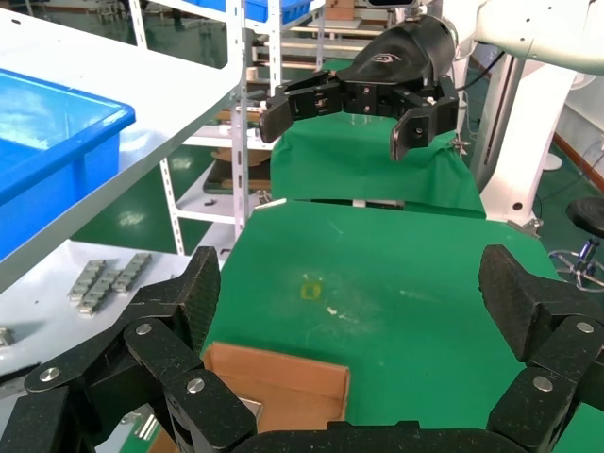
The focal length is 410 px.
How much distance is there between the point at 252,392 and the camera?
1.666ft

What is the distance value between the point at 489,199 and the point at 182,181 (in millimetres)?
1809

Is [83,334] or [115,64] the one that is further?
[83,334]

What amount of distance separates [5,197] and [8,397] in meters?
0.54

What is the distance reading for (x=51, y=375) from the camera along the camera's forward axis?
94 millimetres

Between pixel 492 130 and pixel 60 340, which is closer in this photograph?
pixel 60 340

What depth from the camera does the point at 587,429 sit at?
479 millimetres

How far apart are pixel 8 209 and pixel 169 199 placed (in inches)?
58.47

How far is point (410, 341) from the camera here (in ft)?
1.91

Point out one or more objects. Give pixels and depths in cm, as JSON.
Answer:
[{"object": "box", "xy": [287, 387], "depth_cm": 51.2}]

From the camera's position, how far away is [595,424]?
0.48 metres

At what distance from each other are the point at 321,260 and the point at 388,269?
119 mm

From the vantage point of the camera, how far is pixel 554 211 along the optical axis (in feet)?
8.44

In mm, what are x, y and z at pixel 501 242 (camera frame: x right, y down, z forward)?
(394, 31, 790)

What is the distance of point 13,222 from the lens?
0.27m

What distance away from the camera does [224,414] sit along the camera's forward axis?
3.18 inches

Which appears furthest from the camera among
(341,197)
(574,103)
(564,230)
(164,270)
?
(574,103)

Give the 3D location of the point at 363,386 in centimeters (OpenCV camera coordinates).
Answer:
(8.0, 20.5, 52.0)
